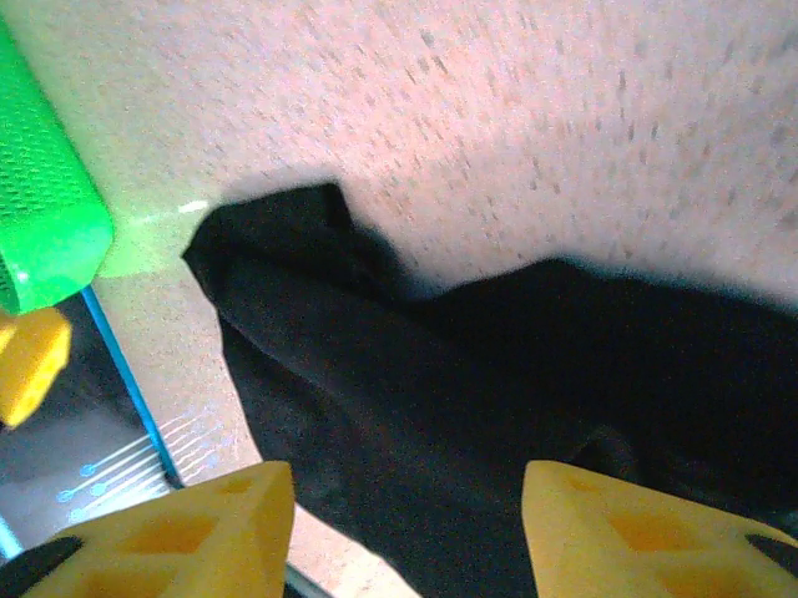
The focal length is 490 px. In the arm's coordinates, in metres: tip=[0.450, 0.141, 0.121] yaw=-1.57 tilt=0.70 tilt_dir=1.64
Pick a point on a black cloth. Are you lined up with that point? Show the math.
Black cloth: pixel (594, 348)
Going straight down, the gripper lands at: (613, 284)
Offset right in the picture: about -0.001 m
Offset up in the picture: about -0.025 m
Picture right, in the arm's axes = (cos(yaw), sin(yaw)) = (cos(-1.57), sin(-1.57)) = (0.001, -1.000)
Picture up, in the arm's axes = (-sin(yaw), cos(yaw)) = (1.000, 0.001)
Move = offset right * picture right + offset up * picture up = -0.001 * (0.001, -1.000) + (-0.025) * (1.000, 0.001) = (-0.025, 0.001) m
Goal = tip + move = (0.450, 0.141) + (-0.025, 0.001) = (0.425, 0.142) m
Distance to move = sqrt((-0.025)^2 + 0.001^2) = 0.025 m
Lined up (within 0.02 m)? 0.025 >= 0.02, so no
